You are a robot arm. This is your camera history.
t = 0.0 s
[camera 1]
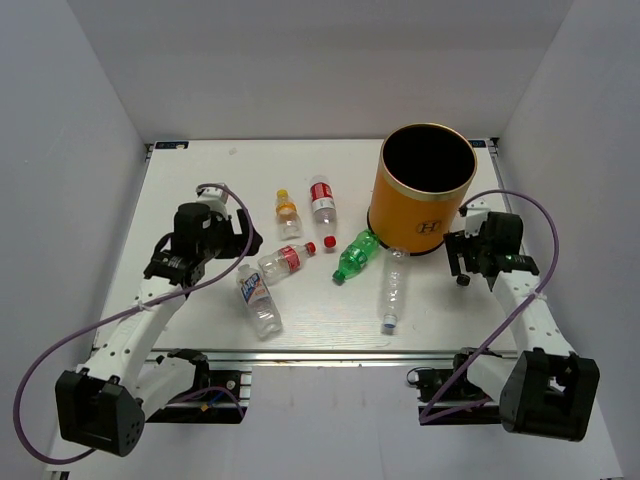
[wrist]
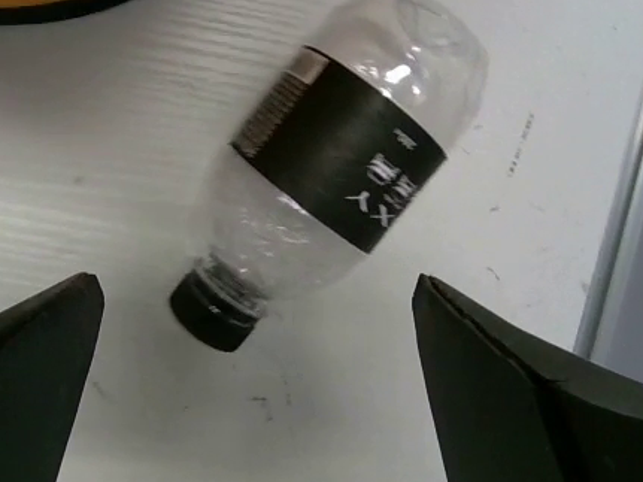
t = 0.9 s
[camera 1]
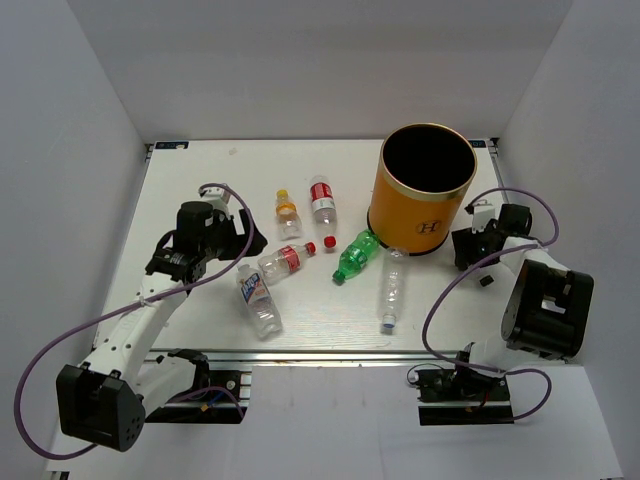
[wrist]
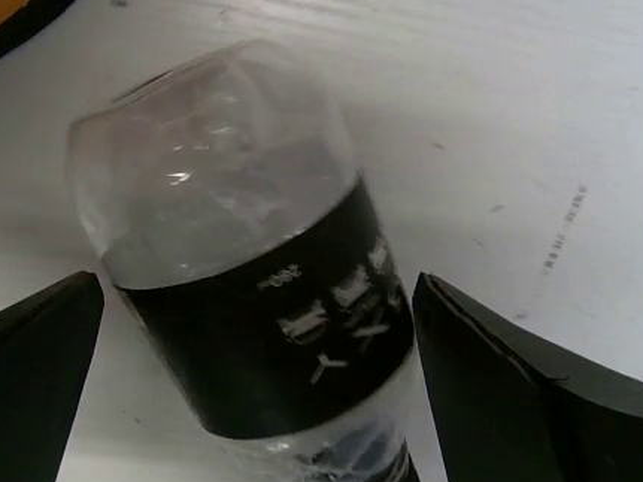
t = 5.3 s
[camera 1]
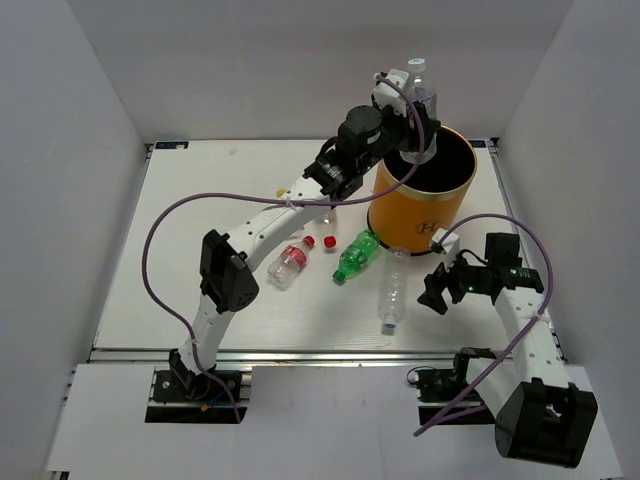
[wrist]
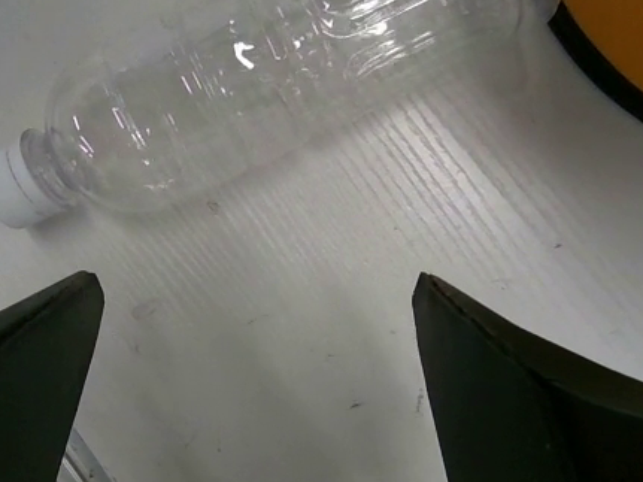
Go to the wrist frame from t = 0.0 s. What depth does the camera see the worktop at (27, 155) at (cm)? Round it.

20

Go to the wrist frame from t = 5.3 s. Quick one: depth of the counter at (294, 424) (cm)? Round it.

24

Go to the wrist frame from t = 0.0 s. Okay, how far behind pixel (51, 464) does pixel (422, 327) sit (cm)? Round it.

3

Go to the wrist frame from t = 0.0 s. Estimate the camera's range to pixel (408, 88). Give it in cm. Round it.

18

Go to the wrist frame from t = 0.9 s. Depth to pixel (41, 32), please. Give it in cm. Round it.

15

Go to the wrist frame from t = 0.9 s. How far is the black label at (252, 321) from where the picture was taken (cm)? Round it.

12

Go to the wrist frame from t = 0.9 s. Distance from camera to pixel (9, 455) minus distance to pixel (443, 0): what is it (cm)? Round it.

-6

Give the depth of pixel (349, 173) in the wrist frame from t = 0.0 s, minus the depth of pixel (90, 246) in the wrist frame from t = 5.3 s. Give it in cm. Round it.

-6

